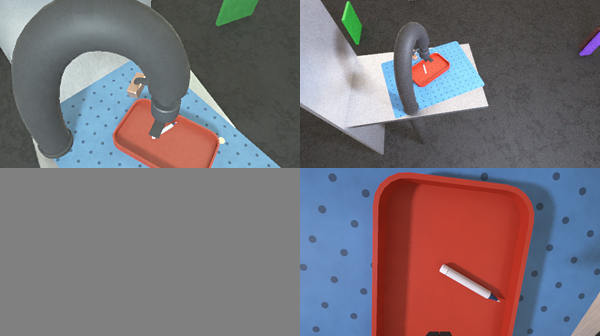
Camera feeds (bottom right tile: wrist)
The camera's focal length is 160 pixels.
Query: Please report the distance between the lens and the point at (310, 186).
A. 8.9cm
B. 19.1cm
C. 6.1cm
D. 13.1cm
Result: B.
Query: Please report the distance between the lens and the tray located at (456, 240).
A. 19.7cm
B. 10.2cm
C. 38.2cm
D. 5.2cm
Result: A.
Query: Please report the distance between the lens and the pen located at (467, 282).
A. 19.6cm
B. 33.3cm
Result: A.
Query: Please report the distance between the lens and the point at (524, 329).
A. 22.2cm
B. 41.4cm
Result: A.
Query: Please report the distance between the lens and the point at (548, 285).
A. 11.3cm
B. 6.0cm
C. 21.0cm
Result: C.
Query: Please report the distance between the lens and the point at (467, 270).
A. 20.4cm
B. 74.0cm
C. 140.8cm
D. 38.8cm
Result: A.
